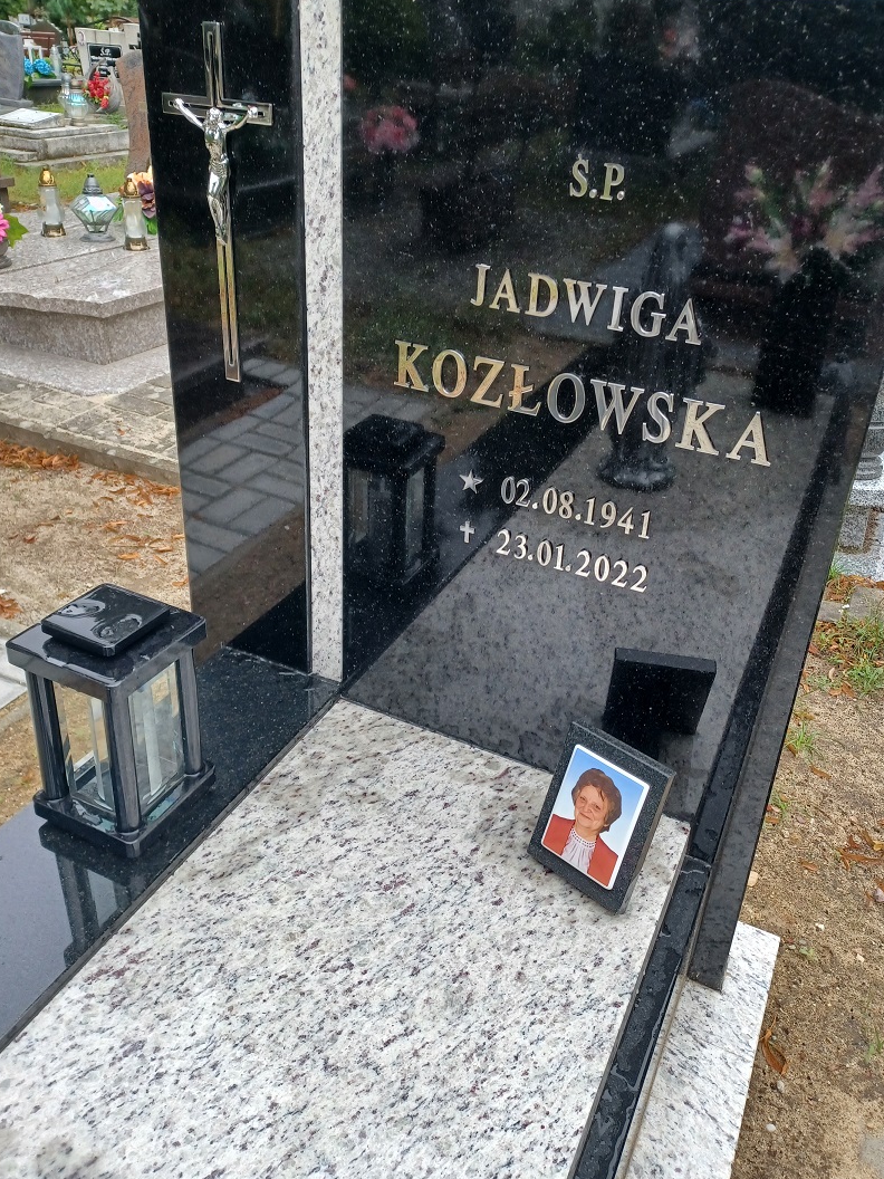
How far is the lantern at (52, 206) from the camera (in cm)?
371.5
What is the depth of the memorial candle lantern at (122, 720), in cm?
102.6
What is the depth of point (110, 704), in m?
0.958
